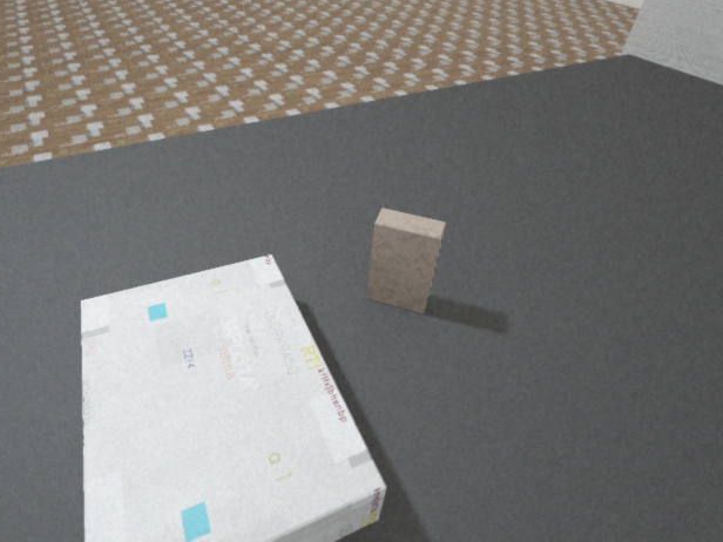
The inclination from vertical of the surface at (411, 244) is 0°.
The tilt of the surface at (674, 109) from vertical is 90°.
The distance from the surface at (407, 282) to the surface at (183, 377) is 0.127m.
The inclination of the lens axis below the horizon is 42°.
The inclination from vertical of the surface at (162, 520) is 90°.
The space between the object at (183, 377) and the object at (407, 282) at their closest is 0.050m.
